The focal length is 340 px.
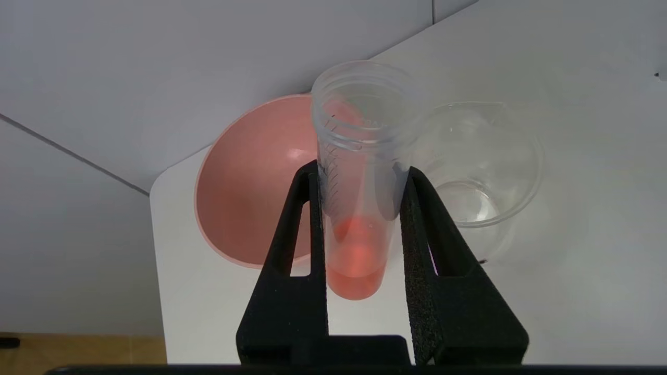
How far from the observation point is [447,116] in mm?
325

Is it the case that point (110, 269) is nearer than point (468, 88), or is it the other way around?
point (468, 88)

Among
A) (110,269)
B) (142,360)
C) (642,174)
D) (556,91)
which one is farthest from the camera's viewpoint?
(142,360)

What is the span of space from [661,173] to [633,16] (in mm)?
162

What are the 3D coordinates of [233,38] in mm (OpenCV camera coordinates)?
(-88, -133, 305)

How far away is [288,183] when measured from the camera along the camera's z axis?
33.2 centimetres

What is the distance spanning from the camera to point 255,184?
0.32 metres

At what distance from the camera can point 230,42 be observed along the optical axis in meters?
0.31

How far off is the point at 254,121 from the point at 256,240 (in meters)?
0.11

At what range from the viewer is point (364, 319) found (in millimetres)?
273

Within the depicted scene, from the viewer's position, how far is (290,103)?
0.969 ft

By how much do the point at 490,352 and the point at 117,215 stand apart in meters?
0.48

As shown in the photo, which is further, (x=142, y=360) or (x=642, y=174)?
(x=142, y=360)

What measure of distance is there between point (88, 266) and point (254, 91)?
0.38m

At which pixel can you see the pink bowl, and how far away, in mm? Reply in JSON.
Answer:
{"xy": [250, 198], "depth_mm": 319}

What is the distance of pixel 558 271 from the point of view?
0.805 ft

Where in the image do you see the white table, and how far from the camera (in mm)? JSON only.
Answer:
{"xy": [573, 260], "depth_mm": 246}

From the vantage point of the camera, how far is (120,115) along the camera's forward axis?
0.32 meters

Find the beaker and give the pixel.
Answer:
(484, 166)

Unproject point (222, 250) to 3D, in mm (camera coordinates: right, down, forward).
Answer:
(-80, 49, 251)
